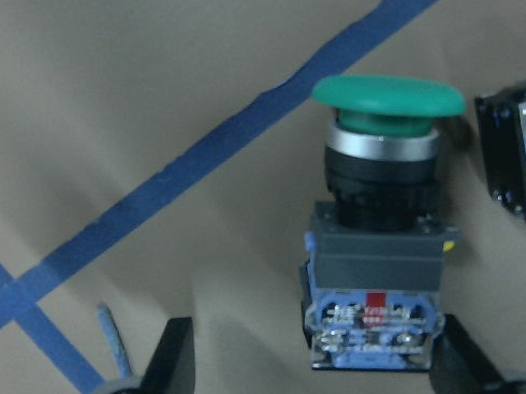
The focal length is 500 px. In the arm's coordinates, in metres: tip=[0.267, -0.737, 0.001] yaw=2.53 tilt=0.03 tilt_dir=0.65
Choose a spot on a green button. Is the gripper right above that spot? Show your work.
Green button: at (378, 105)
Going straight down, the gripper lands at: (308, 330)
Offset right in the image ≈ 0.016 m
Offset up in the image ≈ 0.075 m
Image right, in the arm's axes = (cos(yaw), sin(yaw)) = (cos(2.53), sin(2.53)) = (-0.819, 0.574)
Image up, in the arm's axes = (-sin(yaw), cos(yaw)) = (-0.574, -0.819)
Move = offset right × image right + offset up × image up = 0.016 × (-0.819, 0.574) + 0.075 × (-0.574, -0.819) = (-0.056, -0.052) m
New position = tip + move = (0.267, -0.737) + (-0.056, -0.052) = (0.211, -0.789) m
Length of the move = √((-0.056)² + (-0.052)²) = 0.076 m
Lined up (within 0.02 m)? 0.076 ≥ 0.02, so no
